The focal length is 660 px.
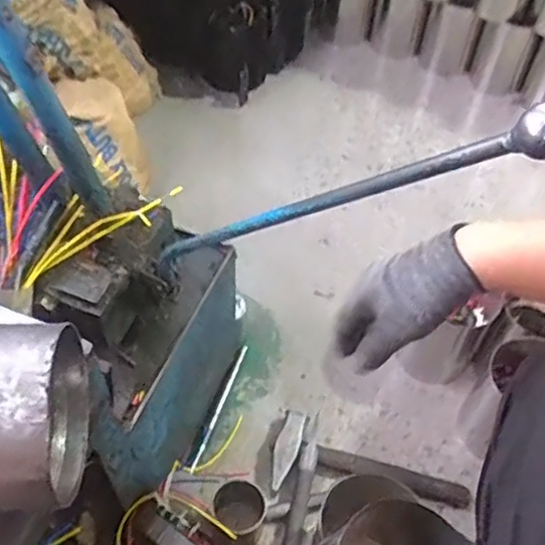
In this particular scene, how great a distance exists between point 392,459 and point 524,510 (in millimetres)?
456

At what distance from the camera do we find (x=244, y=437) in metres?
0.941

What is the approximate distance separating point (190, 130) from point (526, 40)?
68.6 centimetres

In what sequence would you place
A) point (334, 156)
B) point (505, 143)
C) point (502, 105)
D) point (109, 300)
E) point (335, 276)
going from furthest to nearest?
1. point (502, 105)
2. point (334, 156)
3. point (335, 276)
4. point (109, 300)
5. point (505, 143)

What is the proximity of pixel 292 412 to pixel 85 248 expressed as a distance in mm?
420

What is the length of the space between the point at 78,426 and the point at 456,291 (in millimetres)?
305

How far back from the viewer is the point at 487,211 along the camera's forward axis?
1.297 m

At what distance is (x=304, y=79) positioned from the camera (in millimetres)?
1480

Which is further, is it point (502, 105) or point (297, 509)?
point (502, 105)

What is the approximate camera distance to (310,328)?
1090mm

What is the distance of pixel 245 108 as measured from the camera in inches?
55.52

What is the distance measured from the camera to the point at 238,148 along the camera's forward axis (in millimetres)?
1346

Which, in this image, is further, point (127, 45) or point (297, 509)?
point (127, 45)

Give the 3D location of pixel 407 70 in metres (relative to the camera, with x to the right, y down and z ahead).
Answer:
(0.295, -0.437, 1.500)

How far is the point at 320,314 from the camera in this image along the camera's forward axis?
1.106m

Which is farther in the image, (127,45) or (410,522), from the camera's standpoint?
(127,45)

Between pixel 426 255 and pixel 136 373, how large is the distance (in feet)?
1.120

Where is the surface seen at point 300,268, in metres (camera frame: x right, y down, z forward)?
(0.047, -0.005, 1.145)

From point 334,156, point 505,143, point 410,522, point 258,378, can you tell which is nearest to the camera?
point 505,143

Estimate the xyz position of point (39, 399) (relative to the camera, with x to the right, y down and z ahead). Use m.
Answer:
(-0.133, 0.072, 0.370)

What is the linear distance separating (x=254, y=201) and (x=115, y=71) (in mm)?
352

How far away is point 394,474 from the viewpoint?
2.974ft

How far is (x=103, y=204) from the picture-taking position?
0.641 meters
